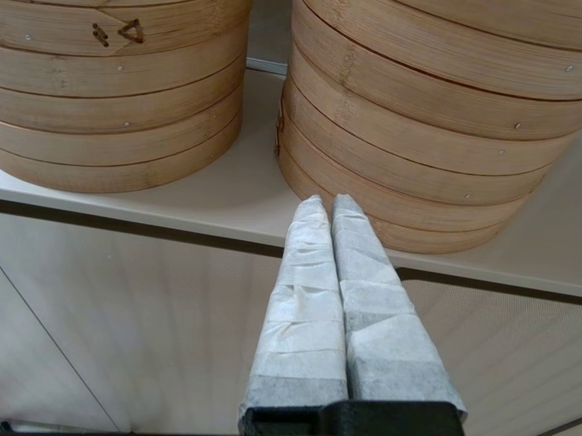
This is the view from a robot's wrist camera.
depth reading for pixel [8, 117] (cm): 31.6
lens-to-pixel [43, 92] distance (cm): 29.3
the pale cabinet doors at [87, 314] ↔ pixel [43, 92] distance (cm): 34.3
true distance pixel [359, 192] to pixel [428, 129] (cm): 8.2
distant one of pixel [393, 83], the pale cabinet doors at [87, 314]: pale cabinet doors at [87, 314]
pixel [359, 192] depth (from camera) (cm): 33.0
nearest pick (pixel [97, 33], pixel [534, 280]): pixel [97, 33]
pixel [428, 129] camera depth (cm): 26.9
